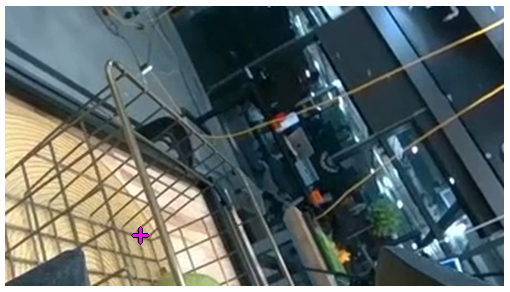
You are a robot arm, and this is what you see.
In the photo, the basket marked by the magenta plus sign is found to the left of the gripper.
